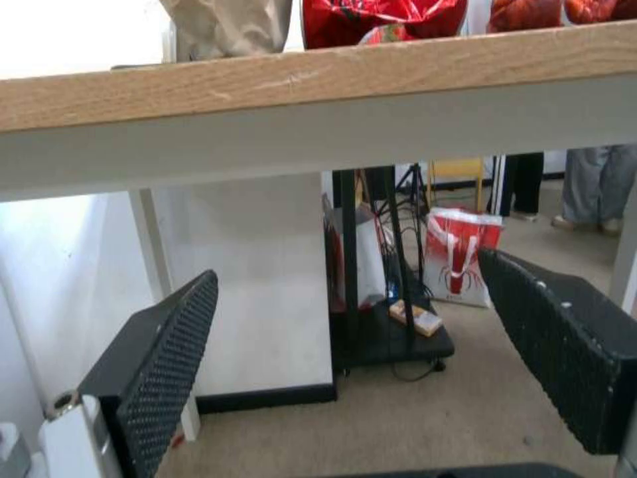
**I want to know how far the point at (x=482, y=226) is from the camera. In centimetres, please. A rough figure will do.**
135 centimetres, roughly.

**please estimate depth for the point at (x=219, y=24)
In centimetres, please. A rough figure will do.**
The point at (x=219, y=24) sits about 21 centimetres away.

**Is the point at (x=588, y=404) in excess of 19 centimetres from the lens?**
no

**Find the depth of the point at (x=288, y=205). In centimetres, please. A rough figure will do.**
I'd estimate 88 centimetres.

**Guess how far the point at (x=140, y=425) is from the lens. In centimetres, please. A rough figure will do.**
Roughly 7 centimetres from the viewpoint.

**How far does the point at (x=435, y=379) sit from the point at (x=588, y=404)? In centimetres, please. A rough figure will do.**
About 112 centimetres.

